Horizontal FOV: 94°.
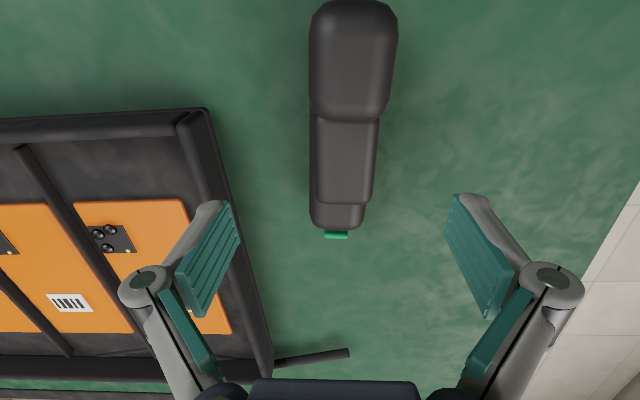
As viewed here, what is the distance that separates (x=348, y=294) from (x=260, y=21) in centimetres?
41.4

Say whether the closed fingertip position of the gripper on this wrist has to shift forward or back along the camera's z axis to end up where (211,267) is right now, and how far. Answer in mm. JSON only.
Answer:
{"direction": "back", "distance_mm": 20}

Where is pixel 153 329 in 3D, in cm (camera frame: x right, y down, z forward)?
(-4.9, 3.8, 8.8)

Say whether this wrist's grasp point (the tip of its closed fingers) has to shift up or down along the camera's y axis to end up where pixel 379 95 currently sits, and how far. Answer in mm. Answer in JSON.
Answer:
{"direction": "up", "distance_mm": 73}

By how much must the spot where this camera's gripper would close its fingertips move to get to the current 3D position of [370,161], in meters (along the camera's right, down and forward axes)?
(0.038, -0.044, 0.138)

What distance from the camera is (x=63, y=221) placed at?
1.345 ft

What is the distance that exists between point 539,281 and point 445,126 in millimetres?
290

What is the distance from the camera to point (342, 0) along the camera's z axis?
167 mm

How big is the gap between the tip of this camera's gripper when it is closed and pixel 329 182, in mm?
153

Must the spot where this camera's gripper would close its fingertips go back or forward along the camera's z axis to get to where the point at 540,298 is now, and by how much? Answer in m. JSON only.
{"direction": "back", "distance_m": 0.056}

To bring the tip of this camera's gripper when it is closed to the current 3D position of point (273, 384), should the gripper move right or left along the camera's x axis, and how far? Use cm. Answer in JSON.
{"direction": "left", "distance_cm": 1.7}

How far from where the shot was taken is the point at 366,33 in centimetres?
16.4

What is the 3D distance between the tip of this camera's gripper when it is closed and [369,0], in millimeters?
126

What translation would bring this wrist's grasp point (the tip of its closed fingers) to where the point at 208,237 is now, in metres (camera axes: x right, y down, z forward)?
(-0.051, 0.006, -0.022)

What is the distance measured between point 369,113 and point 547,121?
26.5 cm

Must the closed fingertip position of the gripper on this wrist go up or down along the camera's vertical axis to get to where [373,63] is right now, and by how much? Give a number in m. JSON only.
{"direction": "up", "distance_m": 0.087}

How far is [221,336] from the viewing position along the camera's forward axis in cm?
57.3

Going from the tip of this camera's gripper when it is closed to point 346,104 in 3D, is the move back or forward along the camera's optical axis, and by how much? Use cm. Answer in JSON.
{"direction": "forward", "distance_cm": 4.9}

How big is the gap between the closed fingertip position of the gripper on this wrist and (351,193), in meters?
0.158

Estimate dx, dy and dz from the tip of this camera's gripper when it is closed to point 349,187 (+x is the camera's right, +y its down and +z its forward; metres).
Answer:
(0.020, -0.020, 0.152)
